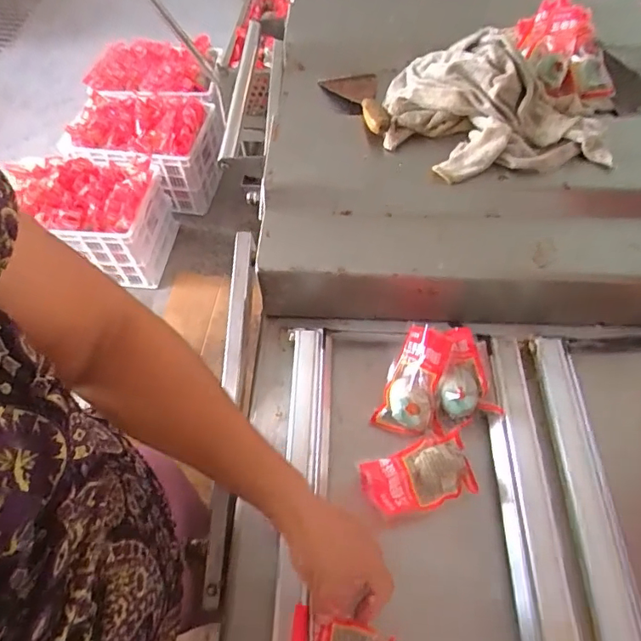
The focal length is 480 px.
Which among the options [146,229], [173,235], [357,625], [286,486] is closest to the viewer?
[286,486]

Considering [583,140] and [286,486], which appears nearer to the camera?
[286,486]

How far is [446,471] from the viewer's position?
0.492 m

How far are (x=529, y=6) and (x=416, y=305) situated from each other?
2.247ft

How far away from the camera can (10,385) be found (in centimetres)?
21.1

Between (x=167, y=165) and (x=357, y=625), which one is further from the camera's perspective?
(x=167, y=165)

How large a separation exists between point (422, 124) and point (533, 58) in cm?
21.5

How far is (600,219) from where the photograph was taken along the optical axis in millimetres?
594

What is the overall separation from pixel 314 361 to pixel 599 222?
394 mm

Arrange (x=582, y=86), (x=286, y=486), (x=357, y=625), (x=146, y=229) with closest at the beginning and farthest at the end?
(x=286, y=486) < (x=357, y=625) < (x=582, y=86) < (x=146, y=229)

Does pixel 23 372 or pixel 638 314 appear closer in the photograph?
pixel 23 372

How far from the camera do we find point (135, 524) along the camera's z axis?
0.376 m

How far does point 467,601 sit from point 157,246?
1.401m

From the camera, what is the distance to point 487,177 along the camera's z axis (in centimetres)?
59.7

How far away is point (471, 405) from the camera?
0.533m

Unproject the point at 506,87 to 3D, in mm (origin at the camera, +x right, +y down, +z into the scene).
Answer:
(235, -294, 607)

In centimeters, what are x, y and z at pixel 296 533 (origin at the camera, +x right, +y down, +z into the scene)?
(-1.9, 16.8, 37.8)

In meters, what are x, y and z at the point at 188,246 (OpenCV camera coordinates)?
(-0.459, -0.256, 1.665)

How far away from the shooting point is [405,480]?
1.634 feet

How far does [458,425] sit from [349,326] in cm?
18.4

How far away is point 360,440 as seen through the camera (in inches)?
22.20

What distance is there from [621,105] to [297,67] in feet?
1.646

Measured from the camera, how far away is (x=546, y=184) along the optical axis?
59.7 cm
